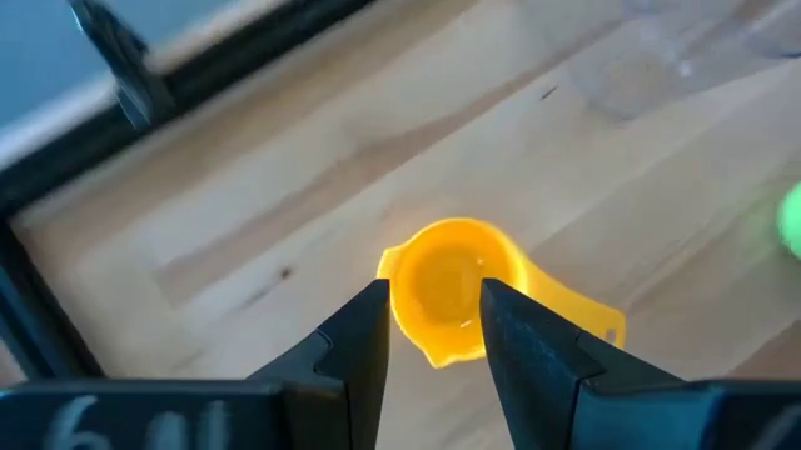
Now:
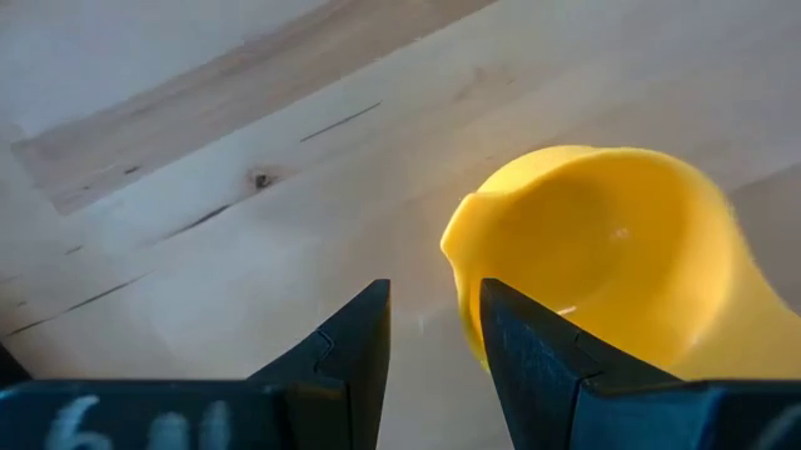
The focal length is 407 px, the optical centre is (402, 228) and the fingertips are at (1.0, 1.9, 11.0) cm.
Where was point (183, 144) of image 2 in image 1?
[243, 259]
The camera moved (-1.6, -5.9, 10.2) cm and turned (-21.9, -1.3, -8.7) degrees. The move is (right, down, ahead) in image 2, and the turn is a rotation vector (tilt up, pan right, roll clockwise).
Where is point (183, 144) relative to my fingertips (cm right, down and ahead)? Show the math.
In image 1: (243, 259)
Lens distortion: small
With the camera's turn undone = (243, 259) rotated by (21.9, 1.3, 8.7) degrees = (254, 75)
Disparity in x = 254 - 183 = 71 px
Pixels from centre = 254 - 402 = -148 px
Depth = (focal length * move right - pixels from centre * move ahead) / disparity = (407 * (-1.6) - (-148) * 10.2) / 71 = (-651.2 - (-1509.6)) / 71 = 858.4 / 71 = 12.1 cm
Right of the camera = (x - centre x) * depth / focal length = (183 - 402) * 12.1 / 407 = -6.5 cm
Down from the camera = (y - centre y) * depth / focal length = (144 - 228) * 12.1 / 407 = -2.5 cm
From the fingertips = (right, down, depth) - fingertips = (-6.5, -2.5, 12.1) - (1.0, 1.9, 11.0) = (-7.5, -4.4, 1.1) cm
Between the fingers? no
